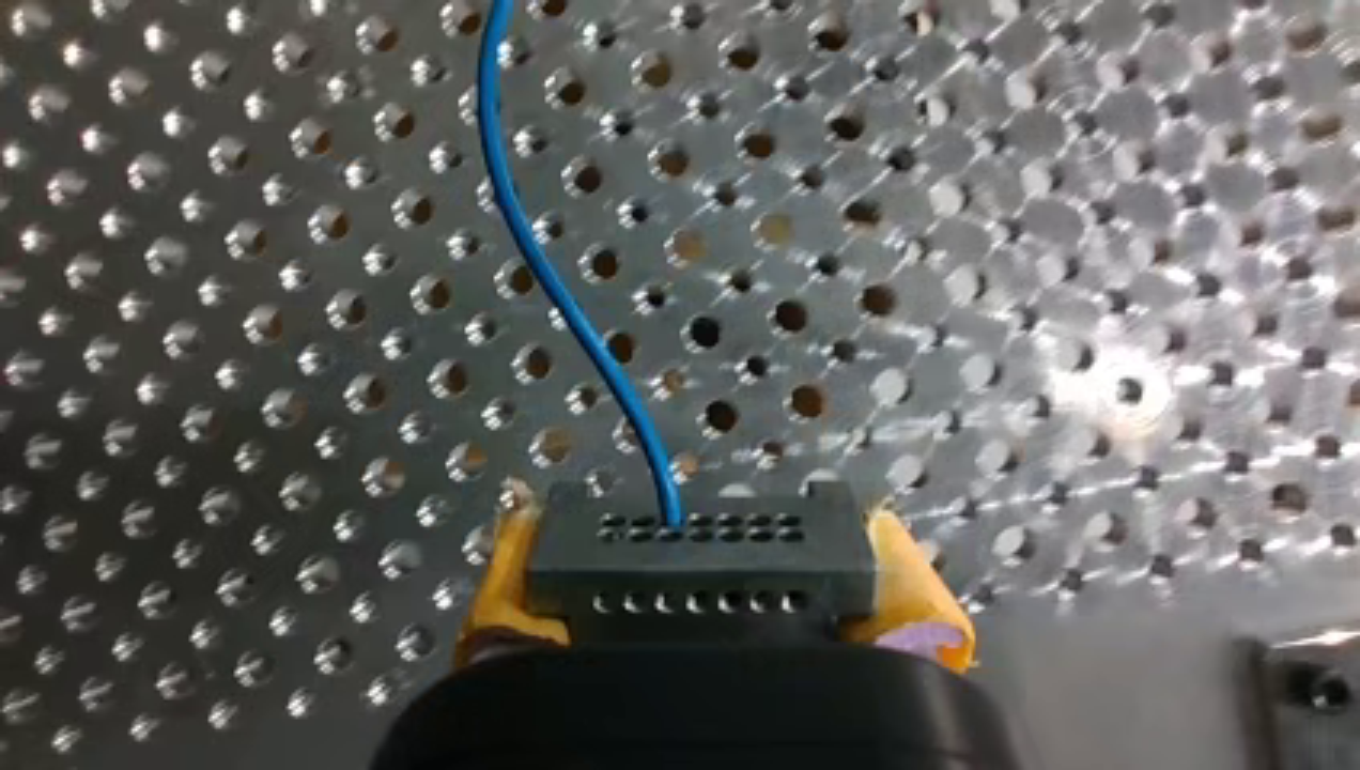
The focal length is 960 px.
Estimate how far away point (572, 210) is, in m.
0.22
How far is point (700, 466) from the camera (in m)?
0.22
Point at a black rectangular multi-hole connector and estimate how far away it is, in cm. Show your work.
Pixel: (758, 575)
Edge pixels: (530, 564), (873, 560)
Apparent size = √((873 − 530)² + (564 − 560)²) = 343 px
Real size ≈ 4.0 cm
Distance = focal length × real size / apparent size = 960 × 4.0 / 343 = 11.2 cm
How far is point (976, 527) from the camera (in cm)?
21.8
